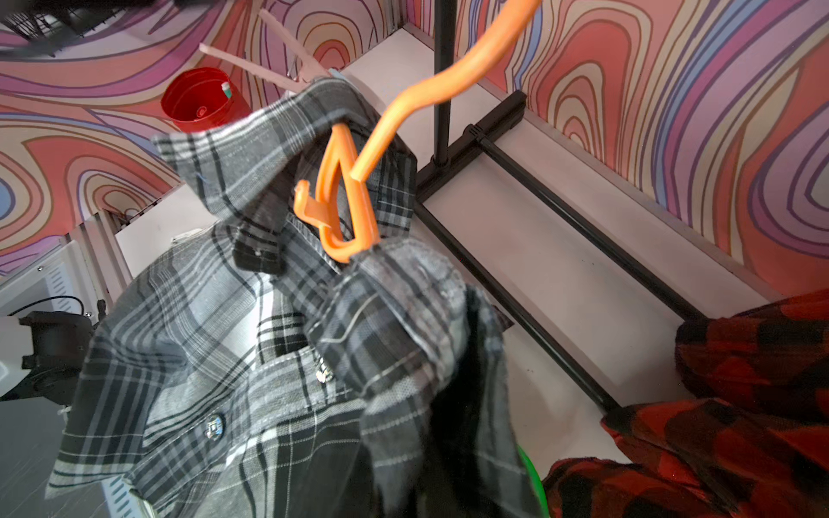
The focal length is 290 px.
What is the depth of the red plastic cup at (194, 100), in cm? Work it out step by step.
True size ~ 11.0 cm
Edges: (164, 111), (235, 87)
Apparent size = sqrt((235 - 164)**2 + (111 - 87)**2) = 75 px
Depth = focal length * true size / apparent size = 290 * 11.0 / 75 = 42.5 cm
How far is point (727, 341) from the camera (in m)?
0.262
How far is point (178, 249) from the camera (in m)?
0.195
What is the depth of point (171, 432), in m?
0.186
